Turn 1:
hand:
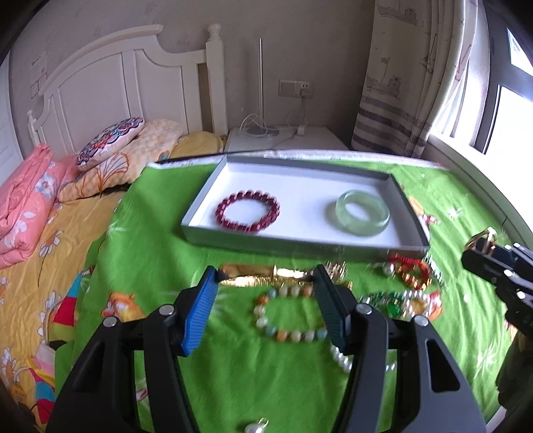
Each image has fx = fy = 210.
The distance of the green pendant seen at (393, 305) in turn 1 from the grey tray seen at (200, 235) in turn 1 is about 215 millimetres.
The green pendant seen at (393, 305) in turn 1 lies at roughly 162 millimetres from the camera.
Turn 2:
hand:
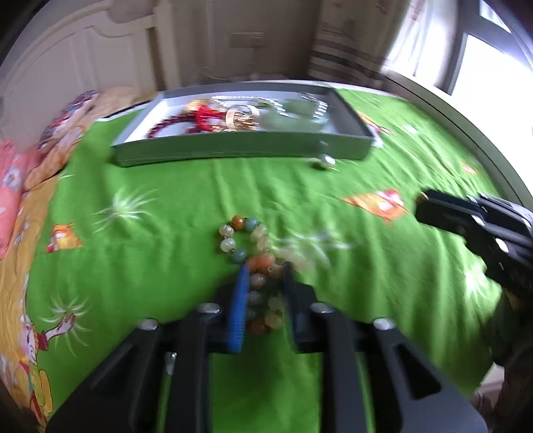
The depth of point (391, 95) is 415 millimetres.
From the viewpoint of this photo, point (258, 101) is 281 millimetres away.
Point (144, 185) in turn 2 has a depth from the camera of 177 millimetres.
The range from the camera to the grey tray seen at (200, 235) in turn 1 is 215 millimetres.
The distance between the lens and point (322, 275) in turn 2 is 130 millimetres.
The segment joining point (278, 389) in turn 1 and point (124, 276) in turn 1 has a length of 196 millimetres.
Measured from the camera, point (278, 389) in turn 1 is 121 millimetres away.
